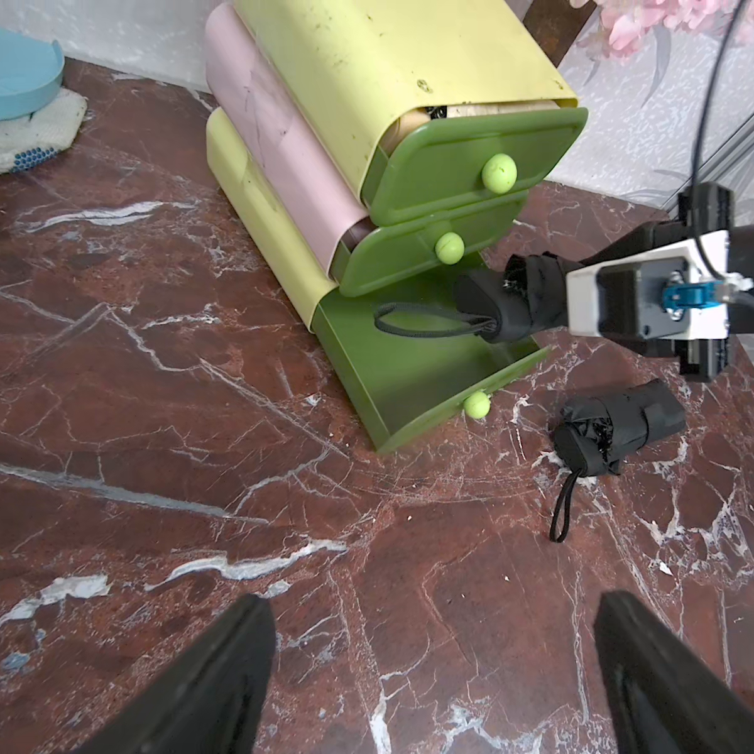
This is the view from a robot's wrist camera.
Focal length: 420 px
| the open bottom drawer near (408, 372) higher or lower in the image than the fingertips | higher |
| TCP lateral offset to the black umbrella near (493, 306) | right: 3.8 cm |
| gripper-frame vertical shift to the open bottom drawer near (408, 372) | down: 9.3 cm |
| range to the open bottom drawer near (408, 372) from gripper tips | 31.4 cm |
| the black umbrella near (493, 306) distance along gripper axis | 19.7 cm |
